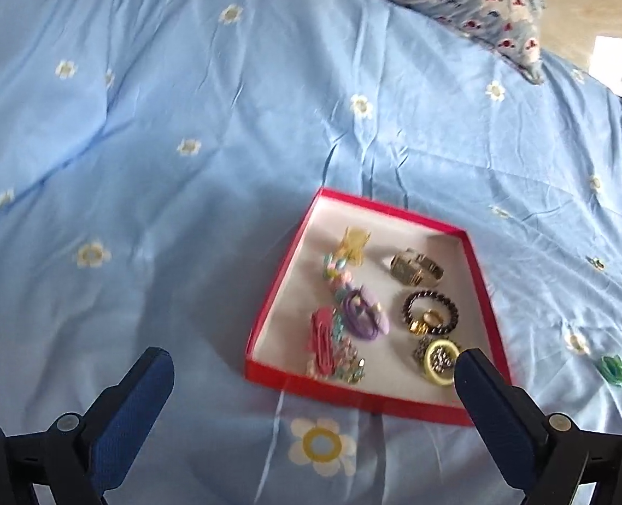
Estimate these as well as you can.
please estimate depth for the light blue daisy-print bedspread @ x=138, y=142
about 57.4 centimeters

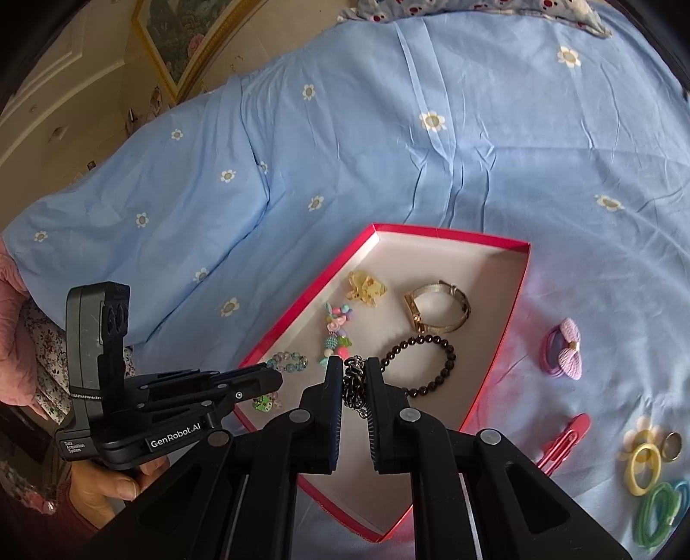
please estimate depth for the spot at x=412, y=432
about 6.8 centimeters

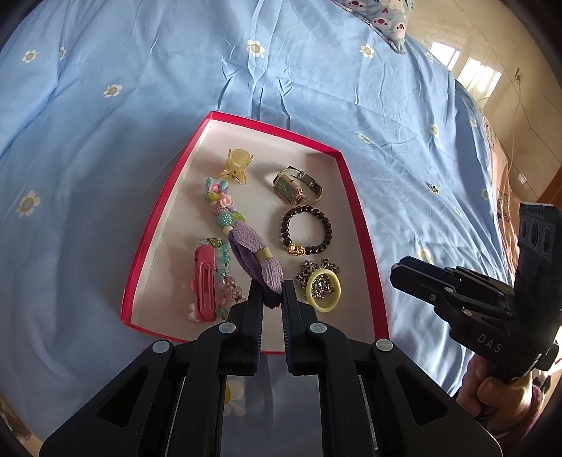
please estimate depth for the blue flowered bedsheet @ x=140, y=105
about 30.4 centimeters

